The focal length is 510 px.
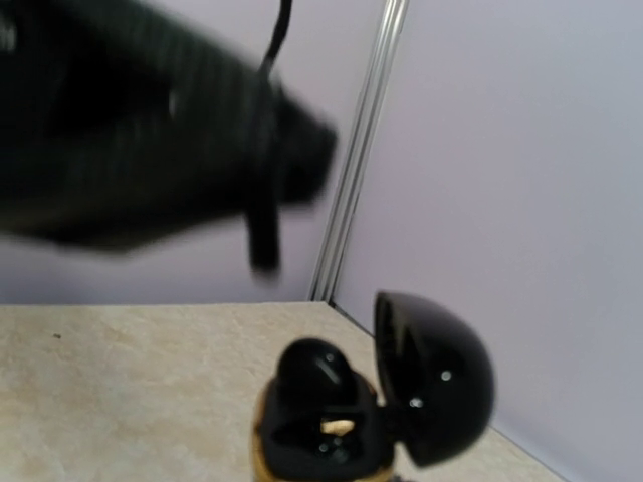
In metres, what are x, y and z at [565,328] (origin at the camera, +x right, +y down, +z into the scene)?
(0.314, 0.111, 0.606)

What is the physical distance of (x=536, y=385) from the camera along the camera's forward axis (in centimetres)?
63.3

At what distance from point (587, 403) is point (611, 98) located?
37.7 cm

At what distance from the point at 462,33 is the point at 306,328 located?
53.2 centimetres

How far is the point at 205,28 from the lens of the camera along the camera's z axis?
707 mm

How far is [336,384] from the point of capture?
3.41 inches

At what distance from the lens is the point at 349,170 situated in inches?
36.70

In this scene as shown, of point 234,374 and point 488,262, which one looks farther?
point 488,262

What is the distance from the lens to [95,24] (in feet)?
0.27

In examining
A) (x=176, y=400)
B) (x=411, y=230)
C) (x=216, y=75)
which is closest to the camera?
(x=216, y=75)

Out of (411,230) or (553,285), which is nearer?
(553,285)

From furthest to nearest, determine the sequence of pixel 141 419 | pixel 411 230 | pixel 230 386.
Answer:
pixel 411 230, pixel 230 386, pixel 141 419

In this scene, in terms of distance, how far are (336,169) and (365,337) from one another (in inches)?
12.25

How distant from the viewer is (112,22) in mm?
81

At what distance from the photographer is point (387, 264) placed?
87.6 centimetres

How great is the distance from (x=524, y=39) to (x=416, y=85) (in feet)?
0.70

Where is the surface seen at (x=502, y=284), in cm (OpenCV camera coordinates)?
(25.8, 6.0, 68.7)

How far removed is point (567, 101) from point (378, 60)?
371 millimetres

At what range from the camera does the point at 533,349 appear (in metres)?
0.64

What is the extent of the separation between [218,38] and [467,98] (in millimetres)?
386

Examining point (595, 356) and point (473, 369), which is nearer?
point (473, 369)

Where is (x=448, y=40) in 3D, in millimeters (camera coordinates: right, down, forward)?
(213, -324, 784)

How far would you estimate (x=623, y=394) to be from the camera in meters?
0.54
